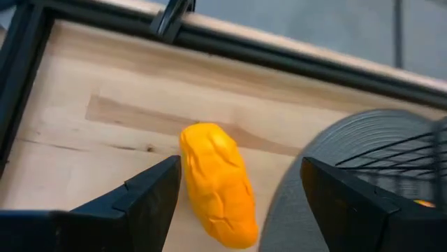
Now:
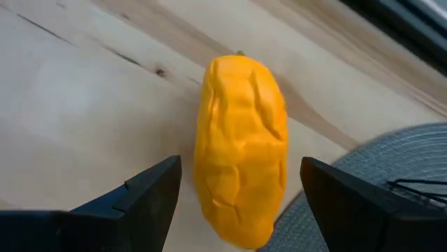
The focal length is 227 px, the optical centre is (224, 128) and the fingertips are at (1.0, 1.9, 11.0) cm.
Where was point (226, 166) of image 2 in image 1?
[209, 193]
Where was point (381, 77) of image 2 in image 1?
[297, 101]
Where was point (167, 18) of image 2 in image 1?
[146, 114]
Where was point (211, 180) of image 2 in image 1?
[204, 206]
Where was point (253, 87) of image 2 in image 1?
[211, 141]
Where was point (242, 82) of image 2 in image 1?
[203, 140]
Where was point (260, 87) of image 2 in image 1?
[215, 140]
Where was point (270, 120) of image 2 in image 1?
[227, 157]
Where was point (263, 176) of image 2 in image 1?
[235, 192]
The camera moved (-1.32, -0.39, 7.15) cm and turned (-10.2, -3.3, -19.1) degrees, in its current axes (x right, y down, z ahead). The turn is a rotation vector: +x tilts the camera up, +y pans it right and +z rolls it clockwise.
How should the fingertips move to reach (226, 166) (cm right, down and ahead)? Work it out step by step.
In image 1: (209, 193)
Lens distortion: small
With the camera's turn undone = (209, 193) rotated by (10.2, 3.3, 19.1) degrees = (209, 146)
Disparity in y = 146 - 166 = -20 px
Pixels from centre = 146 - 128 = 18 px
Depth = (focal length * move down - pixels from centre * move ahead) / disparity = (227 * (-0.39) - 18 * 7.15) / (-20) = (-88.53 - 128.7) / (-20) = -217.23 / (-20) = 10.9 cm
Right of the camera = (x - centre x) * depth / focal length = (226 - 224) * 10.9 / 227 = 0.1 cm
Down from the camera = (y - centre y) * depth / focal length = (166 - 128) * 10.9 / 227 = 1.8 cm
Offset = (right, down, depth) - fingertips = (0.1, 1.8, 10.9) - (1.0, 1.9, 11.0) = (-0.9, -0.1, -0.1) cm
Would the fingertips close on that exact spot? yes
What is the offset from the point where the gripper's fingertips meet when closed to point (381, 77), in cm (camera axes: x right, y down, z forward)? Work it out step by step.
In image 1: (297, 101)
Lens distortion: small
With the camera's turn undone = (297, 101) rotated by (10.2, 3.3, 19.1) degrees = (326, 88)
Disparity in x = 326 - 381 = -55 px
Pixels from centre = 326 - 224 = 102 px
Depth = (focal length * move right - pixels from centre * move ahead) / disparity = (227 * (-1.32) - 102 * 7.15) / (-55) = (-299.64 - 729.3) / (-55) = -1028.94 / (-55) = 18.7 cm
Right of the camera: about 13.1 cm
Down from the camera: about -4.2 cm
Offset = (right, down, depth) - fingertips = (13.1, -4.2, 18.7) - (1.0, 1.9, 11.0) = (12.1, -6.1, 7.7) cm
Would the fingertips close on that exact spot? no
